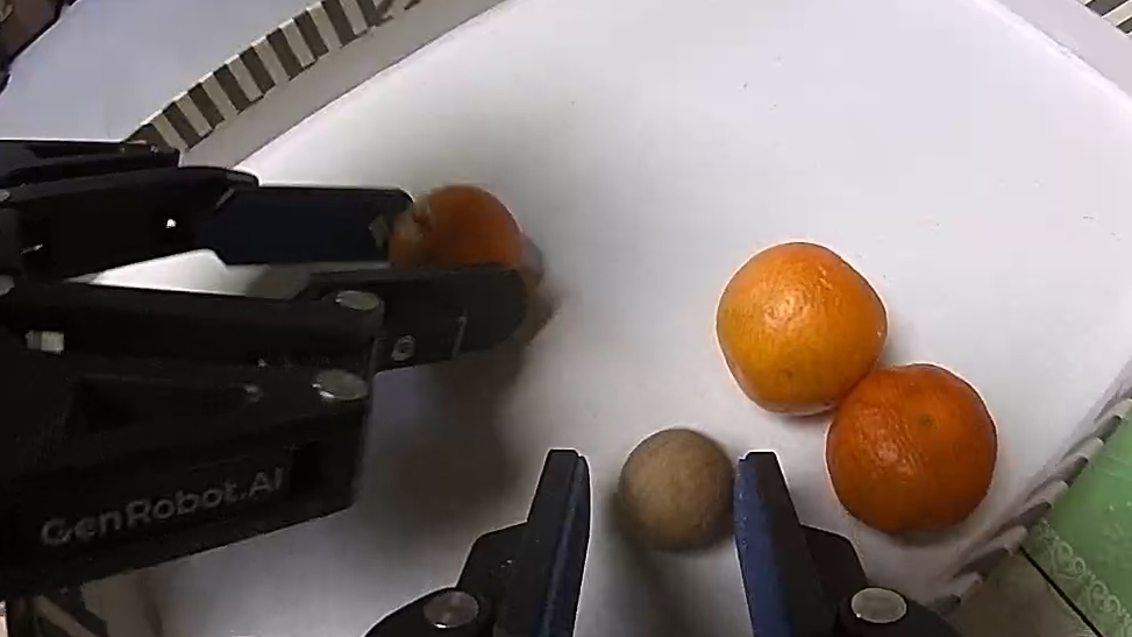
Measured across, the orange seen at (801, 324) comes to 3.1 centimeters.
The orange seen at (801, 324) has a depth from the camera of 12.8 centimeters.
